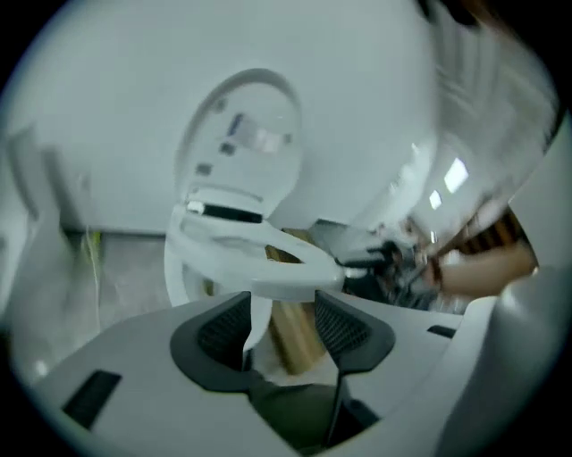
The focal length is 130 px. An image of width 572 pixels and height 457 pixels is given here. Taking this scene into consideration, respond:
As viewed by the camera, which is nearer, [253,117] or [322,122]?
[253,117]

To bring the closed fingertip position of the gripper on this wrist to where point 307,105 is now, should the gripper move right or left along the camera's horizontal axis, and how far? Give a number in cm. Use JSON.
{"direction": "right", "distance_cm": 9.3}

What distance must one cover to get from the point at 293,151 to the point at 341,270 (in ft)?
1.594

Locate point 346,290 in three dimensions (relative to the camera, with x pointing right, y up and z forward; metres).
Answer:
(0.113, -0.116, 0.221)

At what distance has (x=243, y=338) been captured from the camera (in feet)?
0.243

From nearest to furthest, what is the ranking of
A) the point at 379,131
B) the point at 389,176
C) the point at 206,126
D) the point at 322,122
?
1. the point at 206,126
2. the point at 322,122
3. the point at 379,131
4. the point at 389,176

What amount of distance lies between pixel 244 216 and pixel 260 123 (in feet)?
1.158

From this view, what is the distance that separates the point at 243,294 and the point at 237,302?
0.013 meters

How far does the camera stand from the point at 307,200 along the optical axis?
1011 millimetres

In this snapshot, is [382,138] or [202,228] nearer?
[202,228]

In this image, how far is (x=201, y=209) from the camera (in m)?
0.420

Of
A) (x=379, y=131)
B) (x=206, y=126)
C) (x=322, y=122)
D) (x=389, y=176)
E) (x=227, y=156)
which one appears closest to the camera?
(x=206, y=126)

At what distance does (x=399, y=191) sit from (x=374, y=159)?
1319 mm

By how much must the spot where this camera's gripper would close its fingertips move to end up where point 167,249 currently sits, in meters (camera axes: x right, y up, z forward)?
(-0.359, -0.013, 0.219)

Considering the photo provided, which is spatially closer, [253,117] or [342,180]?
[253,117]

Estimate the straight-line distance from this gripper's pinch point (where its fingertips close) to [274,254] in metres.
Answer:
0.984

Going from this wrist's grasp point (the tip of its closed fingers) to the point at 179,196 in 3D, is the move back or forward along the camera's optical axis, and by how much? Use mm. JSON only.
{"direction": "forward", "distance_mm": 274}

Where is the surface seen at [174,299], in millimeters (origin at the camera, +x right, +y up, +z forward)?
(-306, -202, 289)

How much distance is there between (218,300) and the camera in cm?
6.8

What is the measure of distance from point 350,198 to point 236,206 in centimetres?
117.9

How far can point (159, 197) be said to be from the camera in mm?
490

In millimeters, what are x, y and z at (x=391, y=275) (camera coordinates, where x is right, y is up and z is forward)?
(189, -85, 194)

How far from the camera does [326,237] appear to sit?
137.0 centimetres

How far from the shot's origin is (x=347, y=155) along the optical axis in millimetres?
808

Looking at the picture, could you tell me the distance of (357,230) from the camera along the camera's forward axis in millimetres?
2191

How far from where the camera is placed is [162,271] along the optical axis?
23.06 inches

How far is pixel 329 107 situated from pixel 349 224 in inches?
63.36
